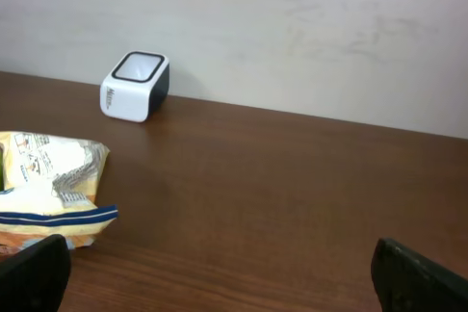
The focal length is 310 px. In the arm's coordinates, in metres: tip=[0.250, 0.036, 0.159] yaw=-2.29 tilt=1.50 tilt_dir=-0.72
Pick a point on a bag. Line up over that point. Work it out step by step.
Bag: pixel (29, 187)
Where the gripper would land: below the image
Gap right in the image ≈ -0.150 m
Gap up in the image ≈ 0.133 m
Image right, in the arm's axes = (cos(yaw), sin(yaw)) = (cos(-2.29), sin(-2.29)) = (-0.659, -0.752)
Image up, in the arm's axes = (-sin(yaw), cos(yaw)) = (0.752, -0.659)
Move = gap right × image right + gap up × image up = -0.150 × (-0.659, -0.752) + 0.133 × (0.752, -0.659) = (0.199, 0.025) m
Goal = tip + move = (0.250, 0.036) + (0.199, 0.025) = (0.449, 0.061) m
Distance to move = √(0.199² + 0.025²) = 0.201 m
Already lined up (within 0.02 m)? 0.201 ≥ 0.02, so no
